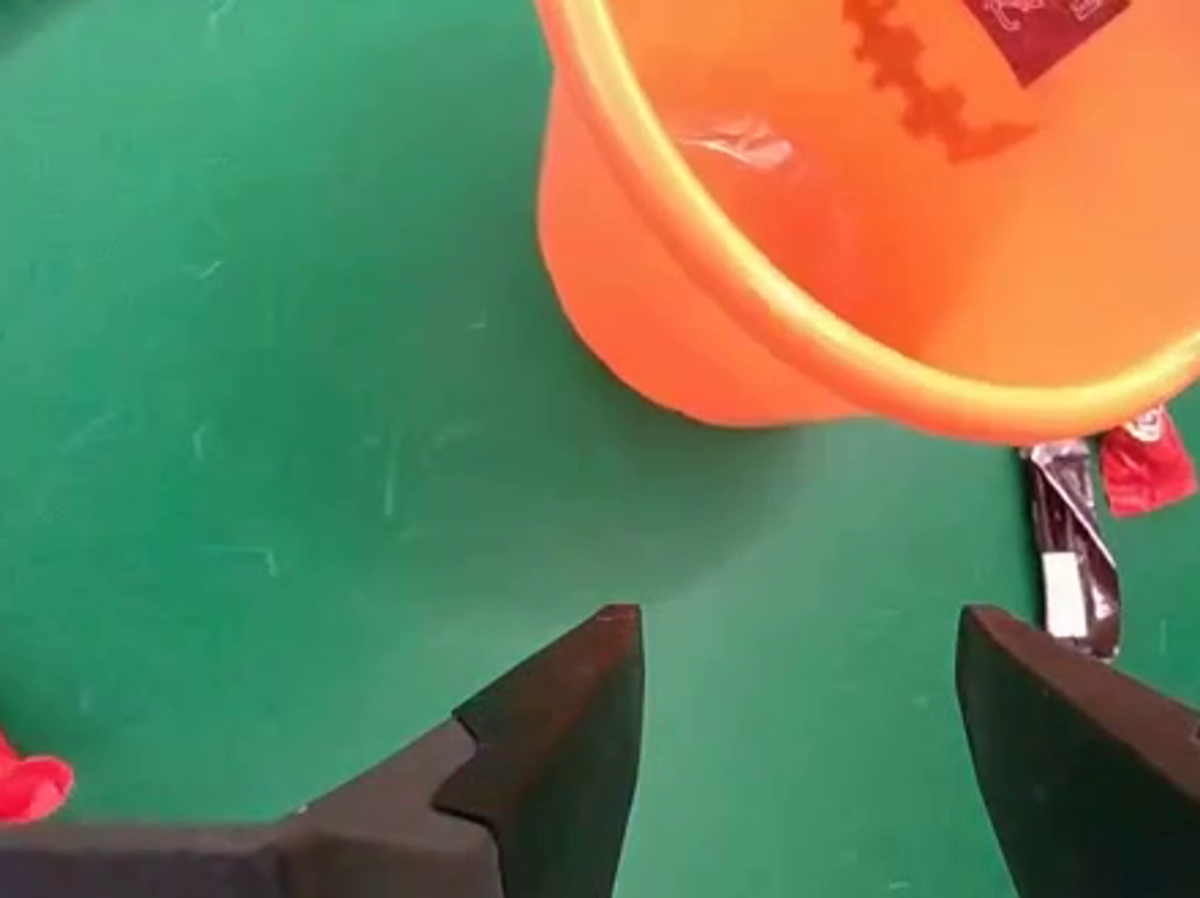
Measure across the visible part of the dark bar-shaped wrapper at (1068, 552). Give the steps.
Real size ≈ 2.4 cm
Opposite edges: (1041, 557), (1106, 547)
Size in pixels = √((1106 − 1041)² + (557 − 547)²) = 66 px
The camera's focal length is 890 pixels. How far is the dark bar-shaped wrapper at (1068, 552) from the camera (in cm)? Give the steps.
Depth = focal length × real size / size in pixels = 890 × 2.4 / 66 = 32.4 cm
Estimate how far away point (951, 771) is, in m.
0.29
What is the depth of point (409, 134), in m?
0.25
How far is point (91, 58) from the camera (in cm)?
21.9
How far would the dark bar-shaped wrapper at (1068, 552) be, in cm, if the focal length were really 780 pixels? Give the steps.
Depth = focal length × real size / size in pixels = 780 × 2.4 / 66 = 28.4 cm
